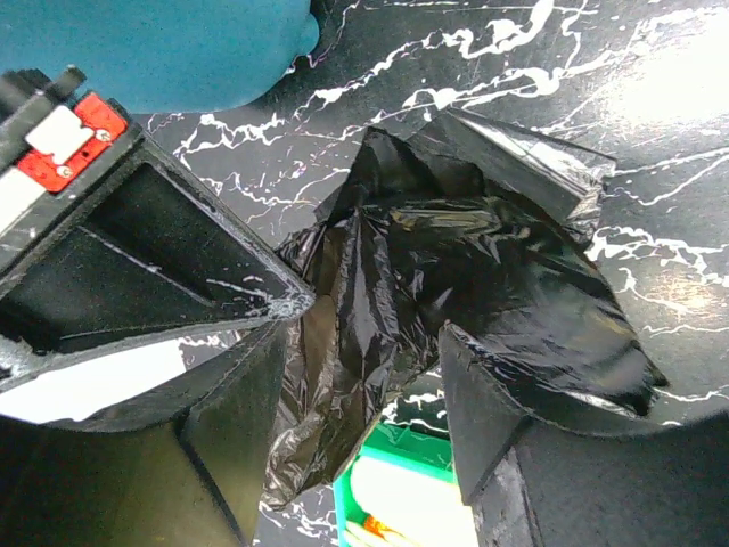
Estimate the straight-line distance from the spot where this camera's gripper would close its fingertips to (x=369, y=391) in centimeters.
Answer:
3.7

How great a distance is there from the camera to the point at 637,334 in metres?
0.33

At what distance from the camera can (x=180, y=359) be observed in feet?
2.05

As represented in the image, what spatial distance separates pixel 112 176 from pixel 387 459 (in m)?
0.36

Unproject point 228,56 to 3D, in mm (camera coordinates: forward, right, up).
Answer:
(324, -101, 163)

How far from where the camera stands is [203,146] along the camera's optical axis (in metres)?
0.50

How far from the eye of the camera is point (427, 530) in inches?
15.10

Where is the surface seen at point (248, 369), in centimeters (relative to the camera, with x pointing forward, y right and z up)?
(10.5, -2.8, -2.2)

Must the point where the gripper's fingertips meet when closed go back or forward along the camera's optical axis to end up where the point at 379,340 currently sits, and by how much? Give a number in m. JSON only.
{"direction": "forward", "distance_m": 0.032}

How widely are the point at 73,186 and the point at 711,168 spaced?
0.35 meters

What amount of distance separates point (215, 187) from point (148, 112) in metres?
0.16

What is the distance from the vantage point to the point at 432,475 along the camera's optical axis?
377 millimetres

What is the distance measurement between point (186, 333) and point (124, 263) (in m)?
0.03

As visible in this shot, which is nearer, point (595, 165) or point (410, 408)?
point (595, 165)

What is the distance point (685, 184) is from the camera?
0.29 metres

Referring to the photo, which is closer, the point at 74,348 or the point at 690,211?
the point at 74,348

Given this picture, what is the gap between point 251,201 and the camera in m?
0.48

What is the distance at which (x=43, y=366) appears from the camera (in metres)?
0.11

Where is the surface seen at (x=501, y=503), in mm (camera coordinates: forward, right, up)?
(85, 26, -43)

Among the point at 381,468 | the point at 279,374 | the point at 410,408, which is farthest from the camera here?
the point at 410,408

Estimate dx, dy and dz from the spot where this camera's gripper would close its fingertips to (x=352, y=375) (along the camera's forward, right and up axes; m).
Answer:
(0.027, -0.003, -0.020)

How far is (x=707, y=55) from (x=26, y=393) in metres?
0.67

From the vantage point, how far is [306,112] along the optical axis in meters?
0.42

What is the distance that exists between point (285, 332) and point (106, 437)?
10.2 cm

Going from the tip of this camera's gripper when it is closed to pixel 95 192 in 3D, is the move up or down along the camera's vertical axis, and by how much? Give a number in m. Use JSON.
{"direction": "up", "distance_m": 0.037}

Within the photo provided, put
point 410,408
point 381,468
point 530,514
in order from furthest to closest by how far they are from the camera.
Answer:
point 410,408 → point 381,468 → point 530,514

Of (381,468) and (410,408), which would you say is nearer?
(381,468)
